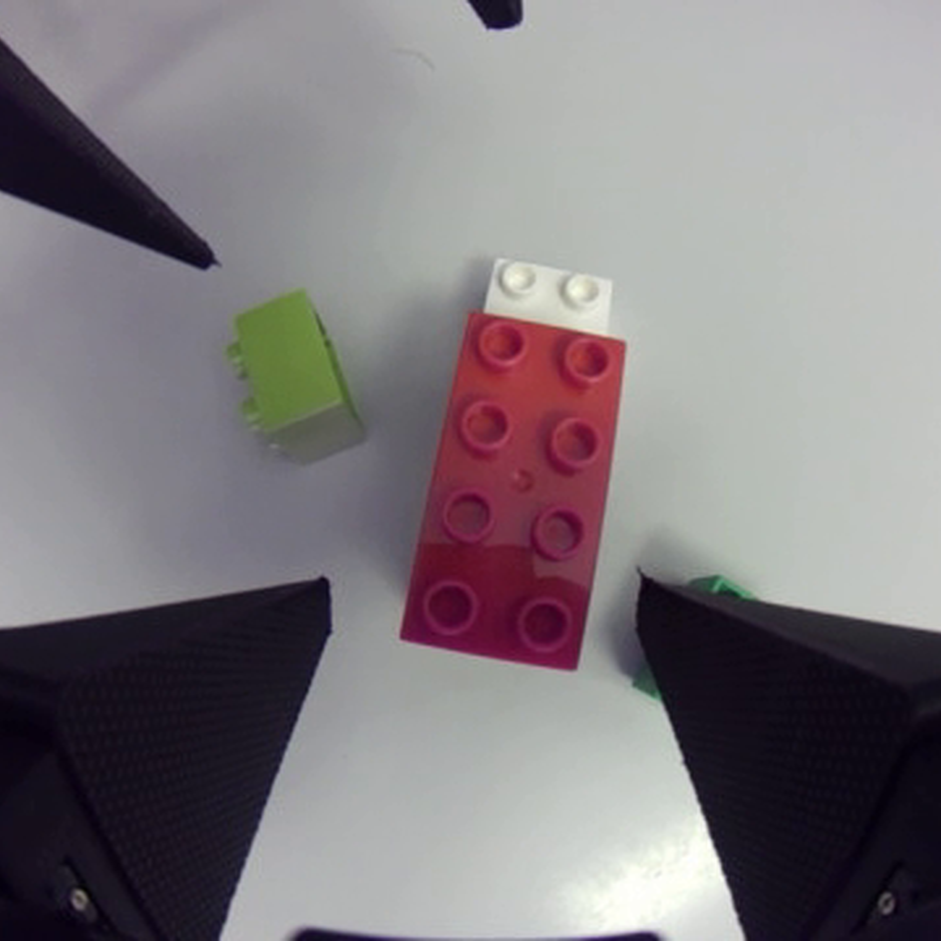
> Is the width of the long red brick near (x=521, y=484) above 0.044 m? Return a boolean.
false
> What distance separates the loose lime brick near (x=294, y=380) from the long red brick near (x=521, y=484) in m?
about 0.056 m
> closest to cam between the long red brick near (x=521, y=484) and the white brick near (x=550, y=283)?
the long red brick
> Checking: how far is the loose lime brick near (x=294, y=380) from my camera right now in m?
about 0.126 m
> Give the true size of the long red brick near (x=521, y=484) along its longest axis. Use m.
about 0.064 m
